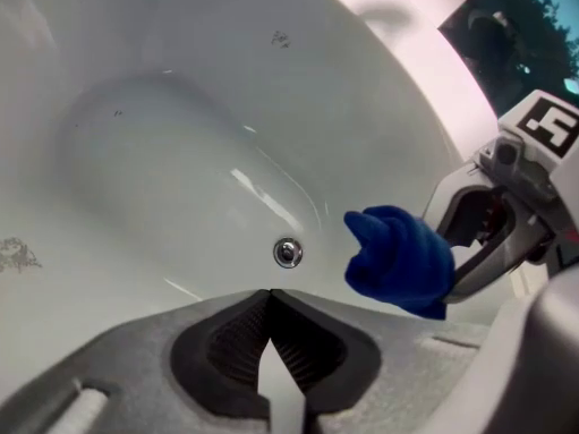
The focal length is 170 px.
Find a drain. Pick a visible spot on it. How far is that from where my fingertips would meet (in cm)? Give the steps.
Where the fingertips would meet: at (282, 288), depth: about 11.0 cm
Drain: at (288, 253), depth: about 36.5 cm
Ahead = object depth - fingertip depth = 36.5 - 11.0 = 25.5 cm
Right of the fingertips: about 3.1 cm
Down from the fingertips: about 4.0 cm
Total distance = sqrt(ahead^2 + right^2 + down^2) = sqrt(25.5^2 + 3.1^2 + 4.0^2) = 26.0 cm
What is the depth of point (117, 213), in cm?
27.1
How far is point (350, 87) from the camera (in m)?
0.263
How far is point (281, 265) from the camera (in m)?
0.354
